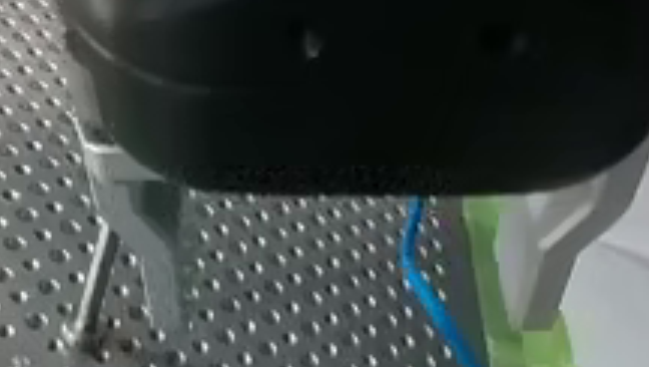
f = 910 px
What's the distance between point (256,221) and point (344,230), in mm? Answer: 50 mm.
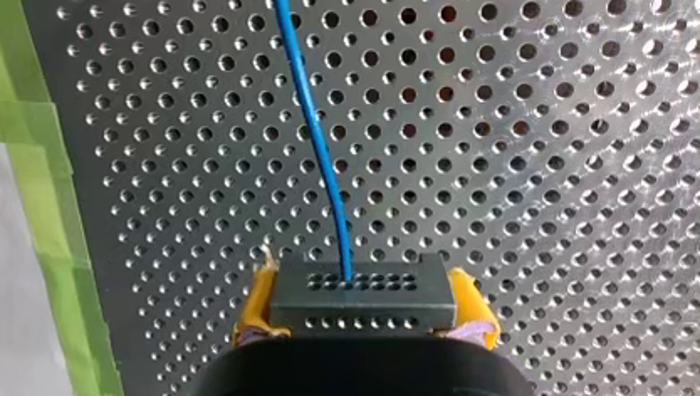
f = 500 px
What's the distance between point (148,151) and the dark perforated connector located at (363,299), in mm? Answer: 242 mm.
